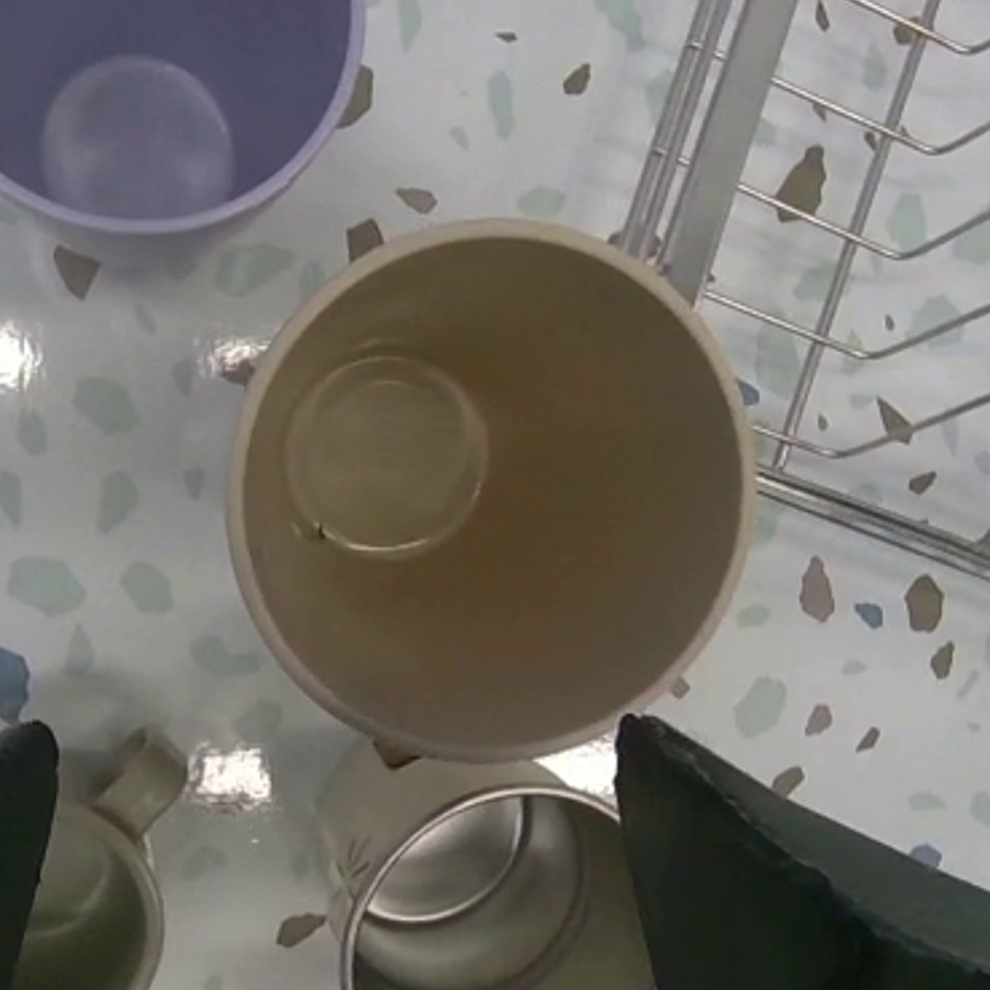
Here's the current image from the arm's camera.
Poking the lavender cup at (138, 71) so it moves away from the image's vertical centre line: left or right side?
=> right
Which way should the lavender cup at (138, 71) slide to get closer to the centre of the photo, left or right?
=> right
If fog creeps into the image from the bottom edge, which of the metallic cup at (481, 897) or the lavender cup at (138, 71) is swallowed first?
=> the metallic cup
